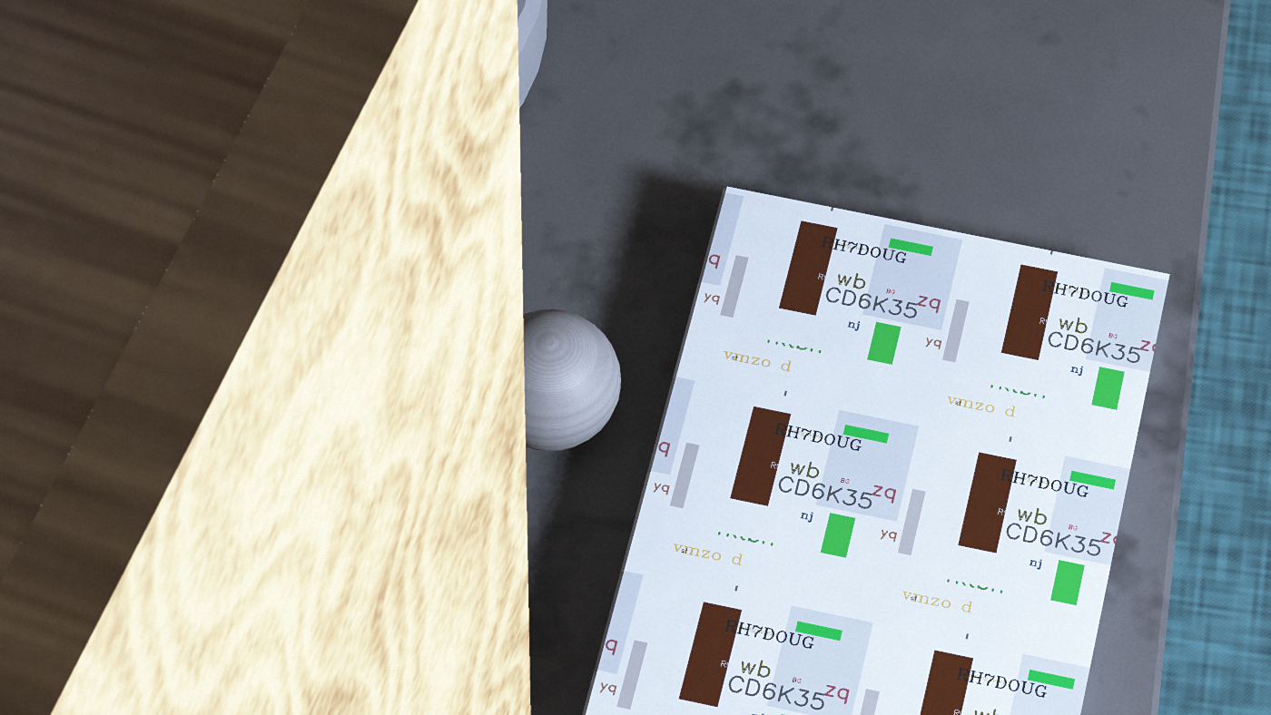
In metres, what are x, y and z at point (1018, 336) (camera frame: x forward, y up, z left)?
(1.283, 0.006, -0.108)

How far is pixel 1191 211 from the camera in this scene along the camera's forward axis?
133.3 cm

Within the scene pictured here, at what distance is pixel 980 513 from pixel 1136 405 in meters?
0.057

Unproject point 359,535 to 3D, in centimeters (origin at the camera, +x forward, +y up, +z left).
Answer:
(66.4, -2.6, 4.0)

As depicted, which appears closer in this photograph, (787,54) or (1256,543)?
(787,54)

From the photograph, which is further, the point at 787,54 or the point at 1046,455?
the point at 787,54

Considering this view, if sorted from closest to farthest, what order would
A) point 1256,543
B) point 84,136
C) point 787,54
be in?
1. point 84,136
2. point 787,54
3. point 1256,543

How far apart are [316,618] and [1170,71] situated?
745 millimetres

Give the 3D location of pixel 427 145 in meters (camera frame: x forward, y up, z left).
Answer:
(0.628, 0.029, 0.029)

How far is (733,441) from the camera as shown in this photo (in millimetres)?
1264

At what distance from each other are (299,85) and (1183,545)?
5.032 feet

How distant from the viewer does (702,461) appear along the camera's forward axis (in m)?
1.260

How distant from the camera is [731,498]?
125.4 cm

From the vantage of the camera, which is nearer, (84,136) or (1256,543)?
(84,136)

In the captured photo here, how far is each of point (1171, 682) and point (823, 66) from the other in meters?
0.756

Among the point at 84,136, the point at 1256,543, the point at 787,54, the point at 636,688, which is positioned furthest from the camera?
the point at 1256,543

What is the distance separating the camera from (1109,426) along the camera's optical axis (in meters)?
1.267

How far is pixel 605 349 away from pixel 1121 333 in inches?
5.77

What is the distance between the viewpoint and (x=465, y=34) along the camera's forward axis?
2.063 feet

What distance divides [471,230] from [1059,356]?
0.626m

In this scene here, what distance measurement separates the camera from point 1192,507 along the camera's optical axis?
2102 millimetres

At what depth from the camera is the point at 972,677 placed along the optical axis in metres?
1.225

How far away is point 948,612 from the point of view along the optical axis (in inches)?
48.65
